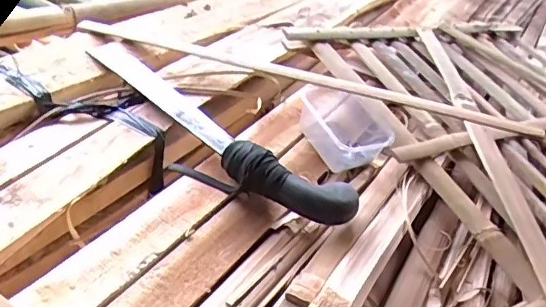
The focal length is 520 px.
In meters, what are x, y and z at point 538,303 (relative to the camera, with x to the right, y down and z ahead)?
(0.249, 0.141, 0.484)

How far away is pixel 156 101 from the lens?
0.582 meters

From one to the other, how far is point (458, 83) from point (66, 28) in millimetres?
586

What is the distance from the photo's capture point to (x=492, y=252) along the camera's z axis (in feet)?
1.736

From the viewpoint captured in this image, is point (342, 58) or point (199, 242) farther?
point (342, 58)

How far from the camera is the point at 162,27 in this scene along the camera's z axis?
29.60 inches

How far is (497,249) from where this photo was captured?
1.738 ft

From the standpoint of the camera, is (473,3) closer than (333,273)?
No

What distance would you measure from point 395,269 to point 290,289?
119 mm

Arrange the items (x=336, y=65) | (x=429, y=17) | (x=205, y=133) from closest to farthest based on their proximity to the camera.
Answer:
(x=205, y=133), (x=336, y=65), (x=429, y=17)

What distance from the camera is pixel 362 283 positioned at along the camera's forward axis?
459 mm

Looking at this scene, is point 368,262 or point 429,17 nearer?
point 368,262

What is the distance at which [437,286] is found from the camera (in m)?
0.504

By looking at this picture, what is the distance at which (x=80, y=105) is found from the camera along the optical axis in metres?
0.569

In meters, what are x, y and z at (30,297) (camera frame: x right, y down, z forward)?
(-0.183, 0.108, 0.390)

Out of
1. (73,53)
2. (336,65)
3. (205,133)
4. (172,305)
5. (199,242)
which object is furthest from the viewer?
(336,65)

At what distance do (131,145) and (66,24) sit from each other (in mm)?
360

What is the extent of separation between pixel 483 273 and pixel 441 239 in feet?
0.171

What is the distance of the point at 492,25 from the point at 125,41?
63.3 centimetres

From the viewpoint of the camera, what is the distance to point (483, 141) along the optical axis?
0.630 metres

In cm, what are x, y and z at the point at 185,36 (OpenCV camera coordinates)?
(-12.5, -16.8, 74.4)

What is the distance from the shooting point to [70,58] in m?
0.626

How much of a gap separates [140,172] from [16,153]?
123mm
